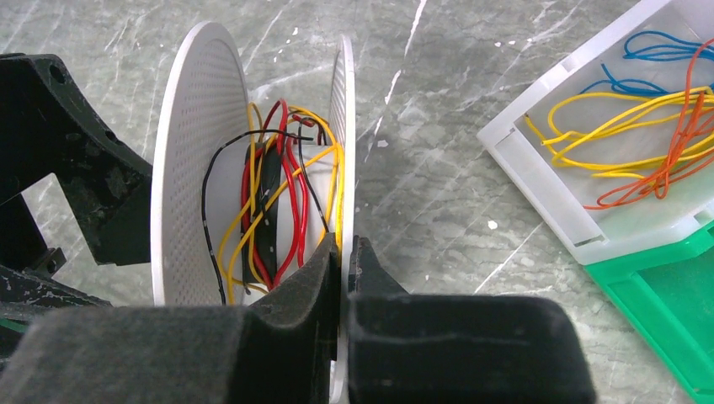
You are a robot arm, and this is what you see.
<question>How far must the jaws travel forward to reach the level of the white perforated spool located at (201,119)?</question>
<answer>0.045 m along the approach axis.</answer>
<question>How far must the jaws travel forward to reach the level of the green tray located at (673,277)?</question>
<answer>0.049 m along the approach axis.</answer>
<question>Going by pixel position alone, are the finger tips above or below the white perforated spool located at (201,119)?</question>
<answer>The finger tips appear below the white perforated spool located at (201,119) in the shot.</answer>
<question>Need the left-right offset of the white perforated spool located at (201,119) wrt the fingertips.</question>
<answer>Close to 0.064 m to the left.</answer>
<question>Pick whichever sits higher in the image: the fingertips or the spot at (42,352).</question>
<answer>The fingertips are higher in the image.</answer>
